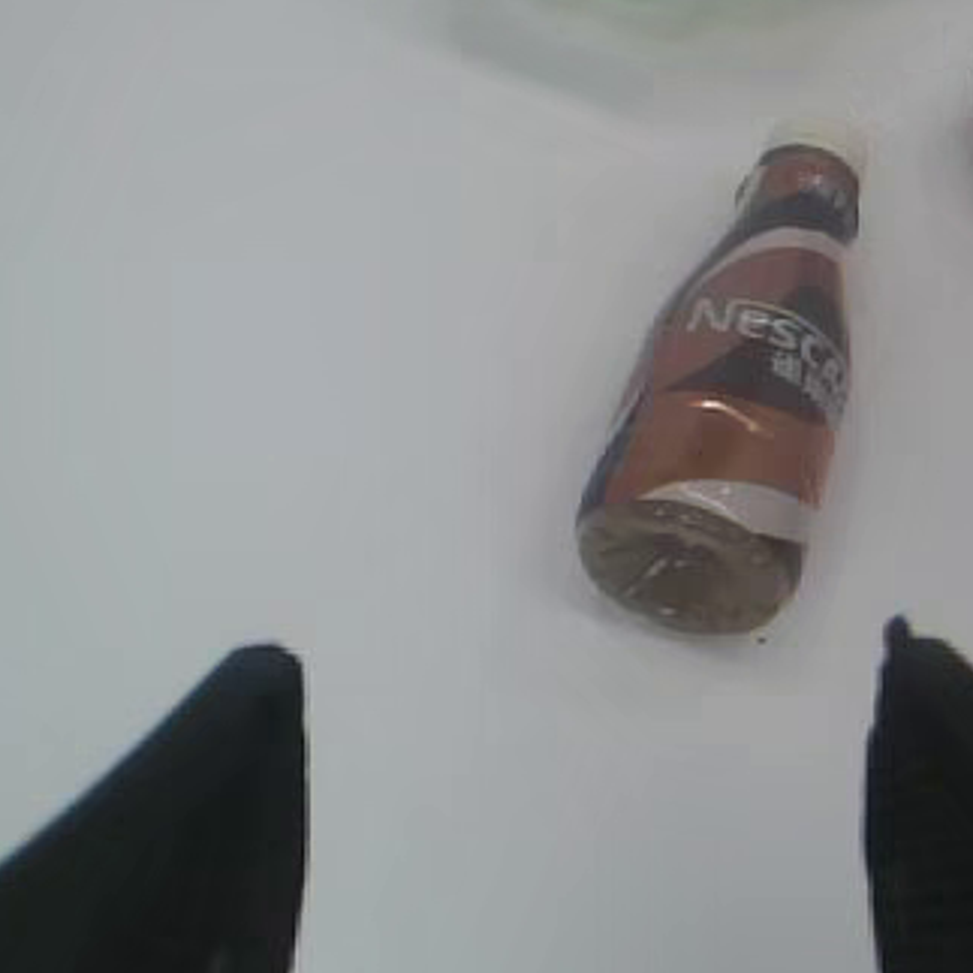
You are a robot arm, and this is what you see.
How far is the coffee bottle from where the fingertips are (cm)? Approximately 23.2 cm.
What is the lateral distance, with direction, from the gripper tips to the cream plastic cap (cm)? Right 7.4 cm.
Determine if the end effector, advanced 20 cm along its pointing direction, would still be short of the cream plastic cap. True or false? True.
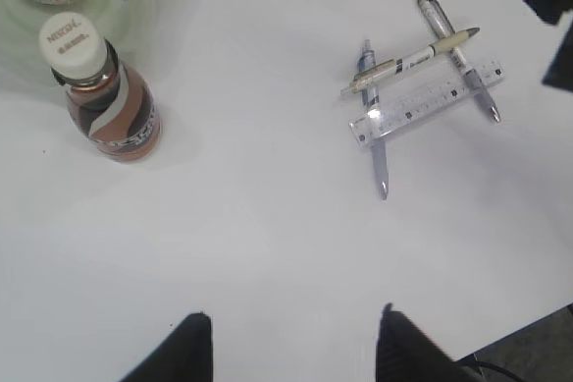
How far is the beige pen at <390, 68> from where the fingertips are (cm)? Approximately 36.7 cm.
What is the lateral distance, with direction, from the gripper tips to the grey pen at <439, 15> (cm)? Right 13.8 cm.
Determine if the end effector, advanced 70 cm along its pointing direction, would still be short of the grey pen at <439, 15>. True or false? False.
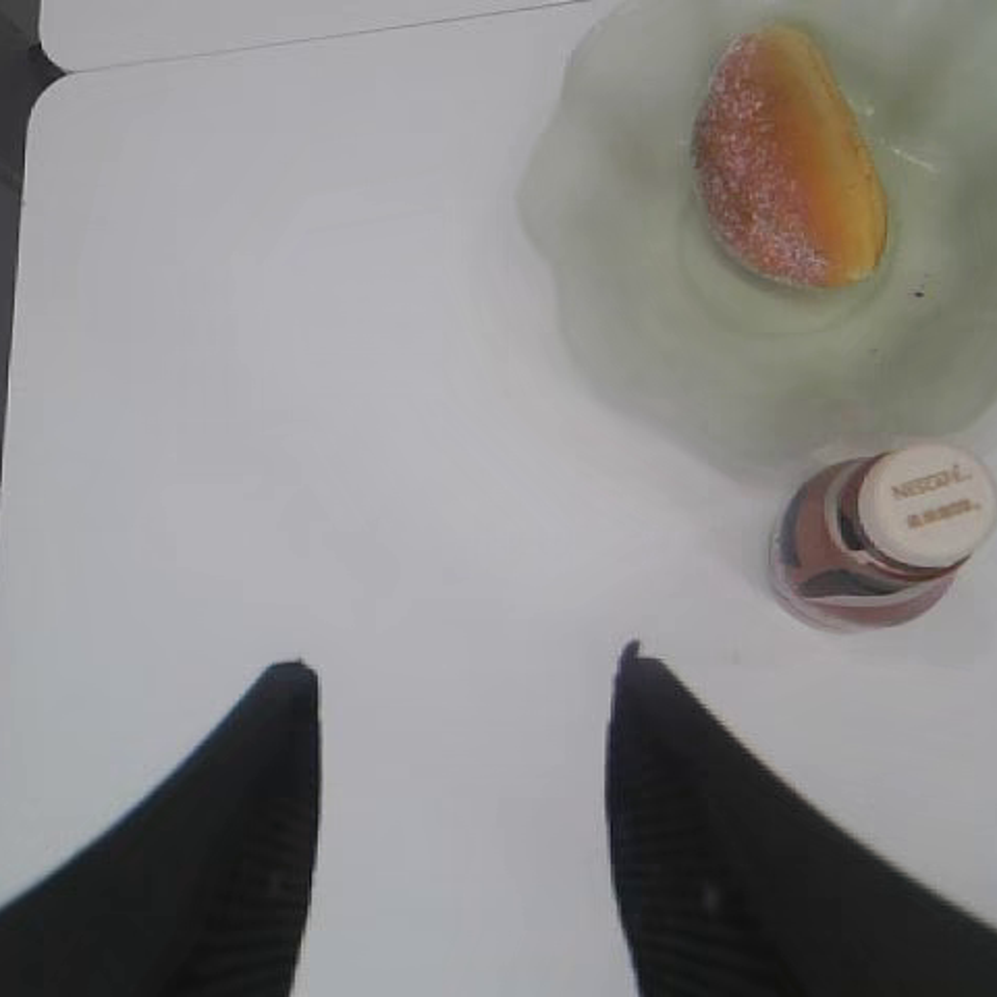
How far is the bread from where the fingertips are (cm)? Approximately 33.5 cm.
